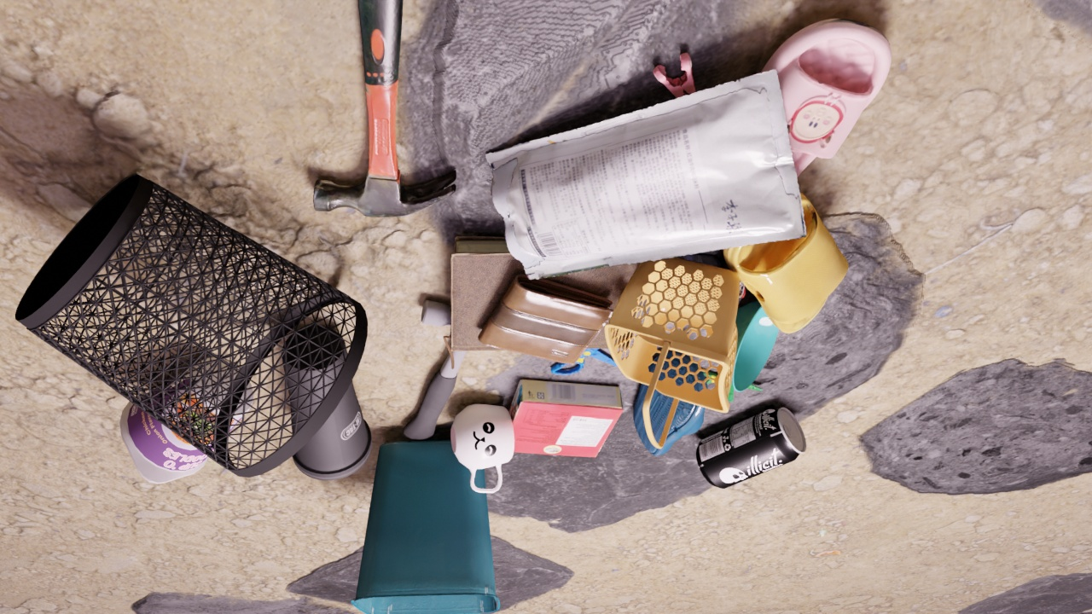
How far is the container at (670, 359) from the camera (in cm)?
80.8
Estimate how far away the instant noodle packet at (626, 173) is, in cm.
71.2
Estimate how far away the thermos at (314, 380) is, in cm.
98.5
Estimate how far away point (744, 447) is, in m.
1.117
